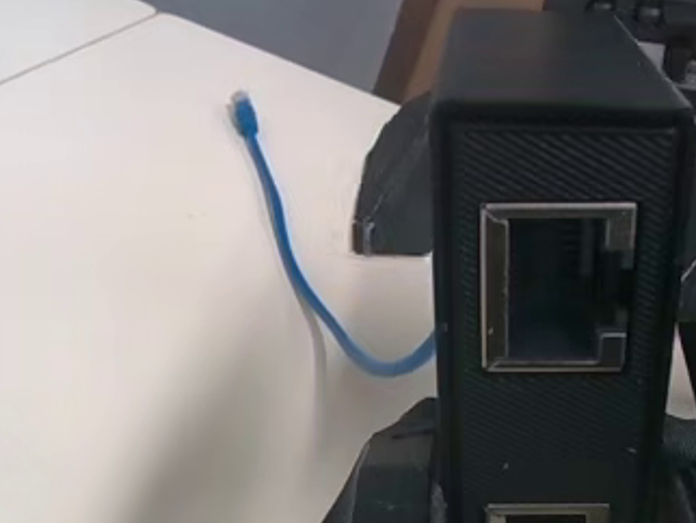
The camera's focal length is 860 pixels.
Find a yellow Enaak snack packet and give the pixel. No yellow Enaak snack packet visible
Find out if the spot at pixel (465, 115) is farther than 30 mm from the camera Yes
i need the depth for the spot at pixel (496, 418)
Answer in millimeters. 75
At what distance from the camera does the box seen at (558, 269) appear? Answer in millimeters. 72
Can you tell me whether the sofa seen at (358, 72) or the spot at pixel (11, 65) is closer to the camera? Not in this picture
